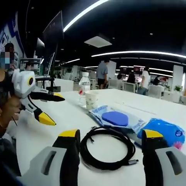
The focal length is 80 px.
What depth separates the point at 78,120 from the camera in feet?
0.96

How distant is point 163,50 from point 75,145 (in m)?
4.92

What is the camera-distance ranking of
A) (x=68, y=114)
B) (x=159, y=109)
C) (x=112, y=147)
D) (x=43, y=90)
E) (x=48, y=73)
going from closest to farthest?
(x=112, y=147) < (x=43, y=90) < (x=68, y=114) < (x=159, y=109) < (x=48, y=73)

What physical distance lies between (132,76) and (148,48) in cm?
245.1

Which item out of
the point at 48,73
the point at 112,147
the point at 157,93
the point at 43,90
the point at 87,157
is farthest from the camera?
the point at 157,93

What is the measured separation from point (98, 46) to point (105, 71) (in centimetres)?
220.3

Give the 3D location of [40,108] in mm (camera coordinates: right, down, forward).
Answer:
(-271, 74, 353)

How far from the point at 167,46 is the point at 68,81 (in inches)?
174.45

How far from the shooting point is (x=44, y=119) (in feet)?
0.57

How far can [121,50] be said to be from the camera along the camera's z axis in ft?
13.59

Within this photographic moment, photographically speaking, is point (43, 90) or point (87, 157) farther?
point (43, 90)

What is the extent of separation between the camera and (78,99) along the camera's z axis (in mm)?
564

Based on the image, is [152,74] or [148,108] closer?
[148,108]

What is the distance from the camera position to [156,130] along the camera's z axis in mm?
134

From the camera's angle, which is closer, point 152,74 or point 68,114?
point 68,114

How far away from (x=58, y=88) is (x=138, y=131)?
2.10 m

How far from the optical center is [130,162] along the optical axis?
107 millimetres

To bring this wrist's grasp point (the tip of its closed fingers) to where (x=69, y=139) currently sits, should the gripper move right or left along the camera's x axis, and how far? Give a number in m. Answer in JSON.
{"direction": "left", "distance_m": 0.066}

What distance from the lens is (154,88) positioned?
7.228 feet

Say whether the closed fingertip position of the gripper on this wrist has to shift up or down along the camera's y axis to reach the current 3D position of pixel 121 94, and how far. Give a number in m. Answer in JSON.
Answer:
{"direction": "up", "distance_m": 0.043}

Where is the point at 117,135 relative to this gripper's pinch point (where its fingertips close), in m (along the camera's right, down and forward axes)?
(0.028, 0.059, 0.076)

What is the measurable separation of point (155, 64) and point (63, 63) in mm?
6278

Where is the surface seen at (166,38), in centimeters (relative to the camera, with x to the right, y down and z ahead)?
(276.3, -226.5, 170.6)

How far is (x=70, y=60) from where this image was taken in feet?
18.00

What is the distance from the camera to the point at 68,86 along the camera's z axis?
7.501 ft

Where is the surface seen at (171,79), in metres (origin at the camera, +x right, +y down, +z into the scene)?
(4.755, -0.920, 3.325)

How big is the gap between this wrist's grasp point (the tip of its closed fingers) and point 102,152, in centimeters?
8.5
